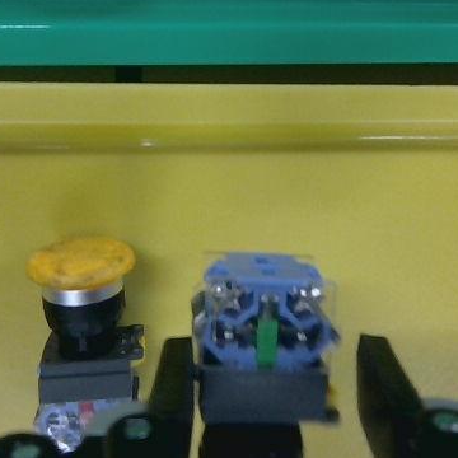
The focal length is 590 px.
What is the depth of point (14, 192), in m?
0.227
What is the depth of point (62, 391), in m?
0.209
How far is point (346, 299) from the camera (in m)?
0.254
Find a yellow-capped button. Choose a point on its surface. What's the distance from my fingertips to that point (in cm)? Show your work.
Where the fingertips would meet: pixel (276, 376), depth ~ 16.0 cm
Yellow-capped button: pixel (80, 263), depth ~ 20.5 cm
Ahead = object depth - fingertip depth = 20.5 - 16.0 = 4.5 cm
Right of the fingertips ~ -6.5 cm
Down from the fingertips ~ -2.2 cm
Straight-line distance = sqrt(ahead**2 + right**2 + down**2) = sqrt(4.5**2 + (-6.5)**2 + (-2.2)**2) = 8.2 cm
